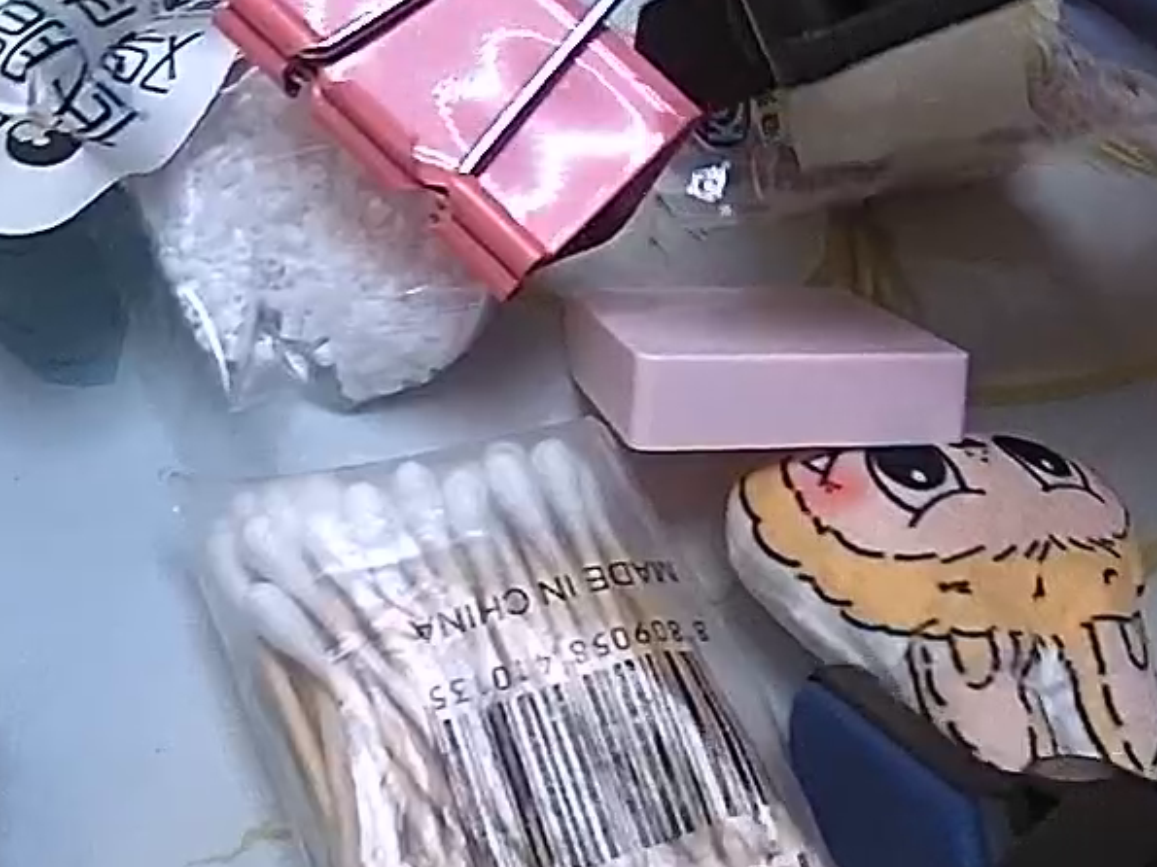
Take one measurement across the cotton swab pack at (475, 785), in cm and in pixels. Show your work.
Real size ≈ 4.7 cm
Edge pixels: (301, 836), (740, 710)
Size in the image = √((740 − 301)² + (836 − 710)²) = 457 px
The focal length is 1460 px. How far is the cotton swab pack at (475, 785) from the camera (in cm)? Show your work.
Distance = focal length × real size ÷ size in the image = 1460 × 4.7 ÷ 457 = 15.0 cm
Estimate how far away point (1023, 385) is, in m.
0.200
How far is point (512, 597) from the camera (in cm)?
15.4
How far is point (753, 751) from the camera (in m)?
0.147
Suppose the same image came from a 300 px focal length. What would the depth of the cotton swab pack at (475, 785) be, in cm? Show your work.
Distance = focal length × real size ÷ size in the image = 300 × 4.7 ÷ 457 = 3.1 cm
